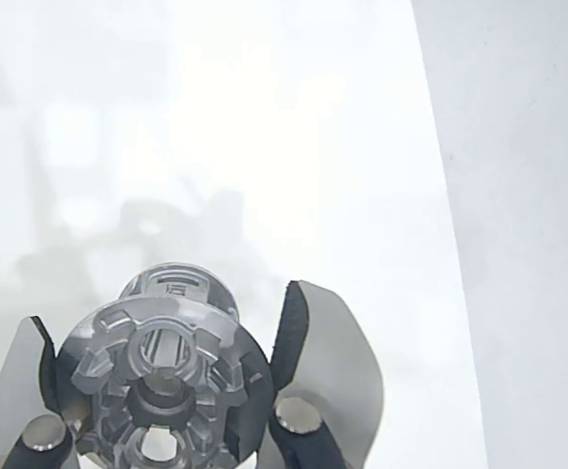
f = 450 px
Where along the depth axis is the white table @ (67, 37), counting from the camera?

Around 6.1 inches.

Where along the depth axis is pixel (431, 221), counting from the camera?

Around 7.9 inches.

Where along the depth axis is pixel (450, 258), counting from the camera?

Around 8.2 inches.

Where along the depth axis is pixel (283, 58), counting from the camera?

Around 6.8 inches.

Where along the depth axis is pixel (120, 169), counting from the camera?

Around 6.7 inches.

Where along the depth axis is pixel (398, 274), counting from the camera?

Around 8.1 inches.

